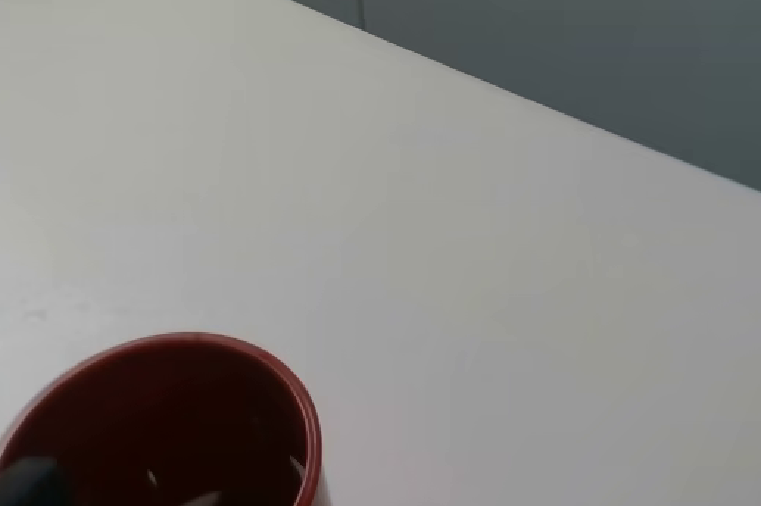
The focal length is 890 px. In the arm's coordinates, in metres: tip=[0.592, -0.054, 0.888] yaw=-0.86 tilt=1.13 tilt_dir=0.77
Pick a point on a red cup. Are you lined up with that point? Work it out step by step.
Red cup: at (162, 422)
Going straight down, the gripper lands: below the picture
Error right in the picture ≈ -0.088 m
Error up in the picture ≈ 0.097 m
Picture right, in the arm's axes = (cos(yaw), sin(yaw)) = (cos(-0.86), sin(-0.86)) = (0.652, -0.758)
Picture up, in the arm's axes = (-sin(yaw), cos(yaw)) = (0.758, 0.652)
Move = error right × picture right + error up × picture up = -0.088 × (0.652, -0.758) + 0.097 × (0.758, 0.652) = (0.016, 0.130) m
New position = tip + move = (0.592, -0.054) + (0.016, 0.130) = (0.608, 0.076) m
Distance to move = √(0.016² + 0.130²) = 0.131 m
Lined up (within 0.02 m)? 0.131 ≥ 0.02, so no
